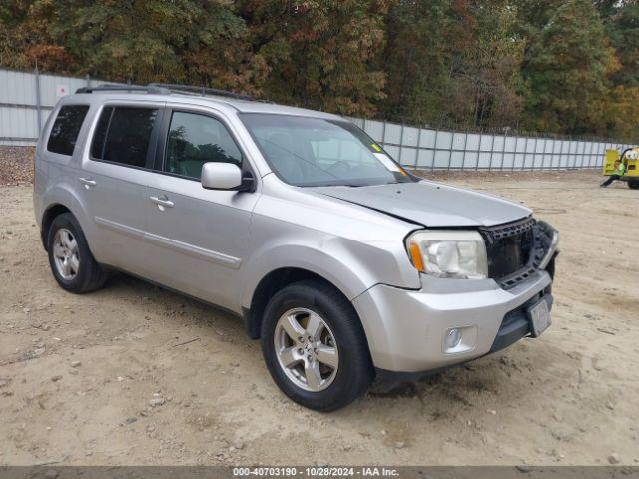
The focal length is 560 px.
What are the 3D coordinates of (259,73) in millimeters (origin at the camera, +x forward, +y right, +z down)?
(21359, -2290, -6301)

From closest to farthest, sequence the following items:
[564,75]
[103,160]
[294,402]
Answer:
[294,402], [103,160], [564,75]

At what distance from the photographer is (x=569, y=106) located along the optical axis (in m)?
41.4

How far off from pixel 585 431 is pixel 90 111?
4.51 m

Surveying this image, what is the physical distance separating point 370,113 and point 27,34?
577 inches

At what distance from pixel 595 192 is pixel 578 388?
61.0 ft

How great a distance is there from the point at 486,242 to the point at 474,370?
1.26m

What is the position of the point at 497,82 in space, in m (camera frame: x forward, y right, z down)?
(35.28, 11.16, -9.85)

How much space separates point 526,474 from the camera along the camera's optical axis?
9.63 feet

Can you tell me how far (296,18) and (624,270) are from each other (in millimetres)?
17631

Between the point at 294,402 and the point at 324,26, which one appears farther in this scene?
the point at 324,26

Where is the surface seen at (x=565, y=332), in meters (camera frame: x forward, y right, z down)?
(4.89, 2.14, 0.81)

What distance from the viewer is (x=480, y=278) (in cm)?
311

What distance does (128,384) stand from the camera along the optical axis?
3.59 metres

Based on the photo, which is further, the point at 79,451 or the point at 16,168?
the point at 16,168

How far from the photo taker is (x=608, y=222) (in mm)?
12039

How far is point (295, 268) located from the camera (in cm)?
340

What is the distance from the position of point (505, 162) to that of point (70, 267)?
29512 mm

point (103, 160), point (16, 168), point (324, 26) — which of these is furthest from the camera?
point (324, 26)

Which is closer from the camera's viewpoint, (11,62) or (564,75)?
(11,62)

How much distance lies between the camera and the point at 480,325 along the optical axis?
2994 millimetres

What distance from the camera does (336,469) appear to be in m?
2.88

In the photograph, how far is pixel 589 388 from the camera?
12.8 feet
